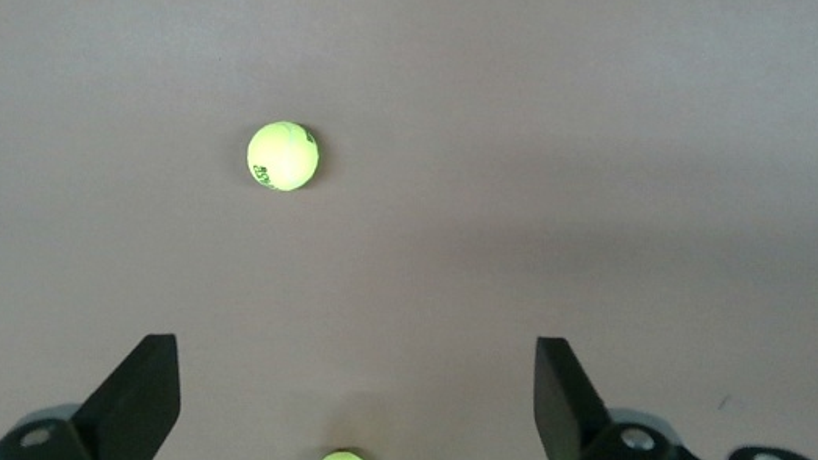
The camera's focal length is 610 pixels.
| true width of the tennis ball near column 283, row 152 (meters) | 0.07 |
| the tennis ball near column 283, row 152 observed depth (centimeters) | 57 |
